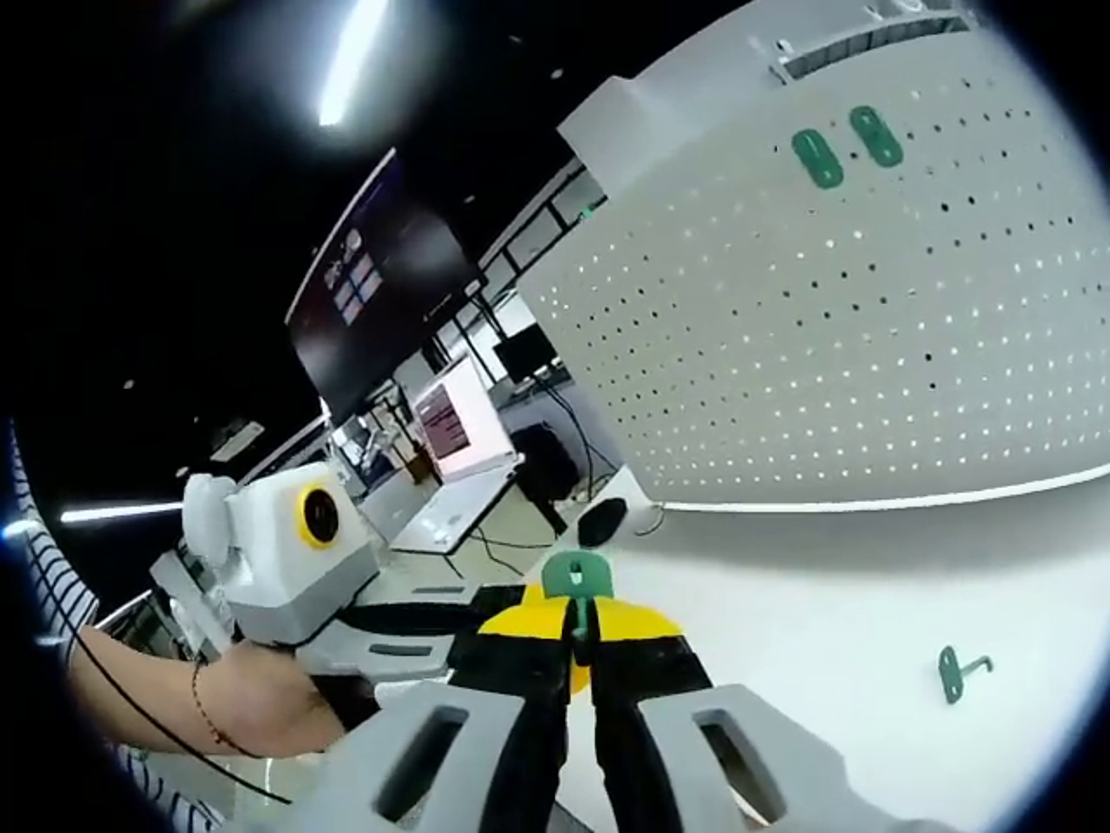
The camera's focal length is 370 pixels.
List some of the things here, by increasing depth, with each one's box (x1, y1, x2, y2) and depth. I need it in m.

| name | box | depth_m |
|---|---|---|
| black computer mouse | [578, 498, 628, 548] | 0.563 |
| large black television | [286, 151, 486, 423] | 0.583 |
| white laptop | [390, 357, 520, 555] | 0.805 |
| black backpack | [510, 423, 581, 502] | 2.635 |
| black monitor | [494, 325, 558, 382] | 2.973 |

